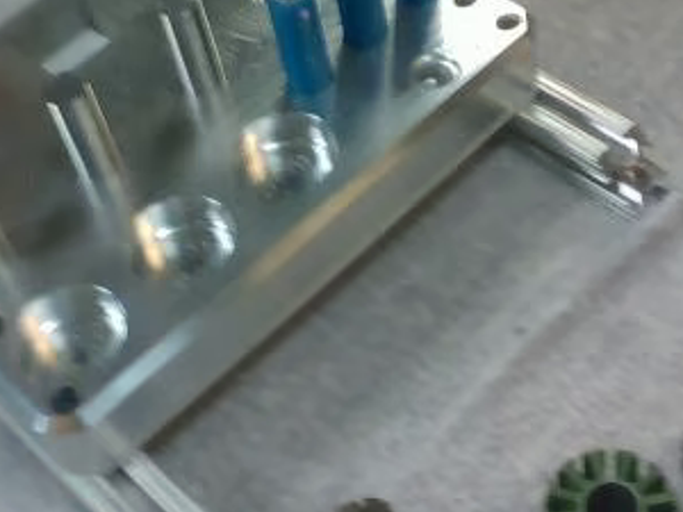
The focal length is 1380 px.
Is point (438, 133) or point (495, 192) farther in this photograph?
point (495, 192)

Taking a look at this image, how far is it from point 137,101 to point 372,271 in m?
0.114

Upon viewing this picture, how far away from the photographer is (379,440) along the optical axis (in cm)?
50.0

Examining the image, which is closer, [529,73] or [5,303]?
[5,303]

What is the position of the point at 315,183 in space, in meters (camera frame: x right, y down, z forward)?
(-0.009, -0.026, 0.503)

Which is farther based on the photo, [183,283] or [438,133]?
[438,133]

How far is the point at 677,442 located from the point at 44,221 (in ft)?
0.780

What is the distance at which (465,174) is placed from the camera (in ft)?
1.859

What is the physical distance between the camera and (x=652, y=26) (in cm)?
60.1

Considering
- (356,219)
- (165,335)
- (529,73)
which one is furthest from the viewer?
(529,73)

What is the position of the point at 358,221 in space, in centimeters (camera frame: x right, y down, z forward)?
(0.6, -1.3, 51.3)

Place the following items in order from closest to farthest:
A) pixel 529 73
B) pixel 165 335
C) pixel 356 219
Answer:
pixel 165 335 → pixel 356 219 → pixel 529 73

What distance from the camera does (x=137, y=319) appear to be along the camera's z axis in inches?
18.81

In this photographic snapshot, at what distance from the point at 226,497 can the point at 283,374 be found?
5.3cm

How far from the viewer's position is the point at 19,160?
53.0 centimetres

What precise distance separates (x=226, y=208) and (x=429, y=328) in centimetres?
9.0

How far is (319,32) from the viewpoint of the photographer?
51.3cm

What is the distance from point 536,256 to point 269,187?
0.108 metres

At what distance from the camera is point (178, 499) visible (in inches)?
18.54

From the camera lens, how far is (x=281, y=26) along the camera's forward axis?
1.645ft

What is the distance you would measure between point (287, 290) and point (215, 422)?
2.25 inches

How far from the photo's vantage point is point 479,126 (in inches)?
21.22

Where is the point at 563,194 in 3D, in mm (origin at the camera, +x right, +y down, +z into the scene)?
(88, -24, 554)
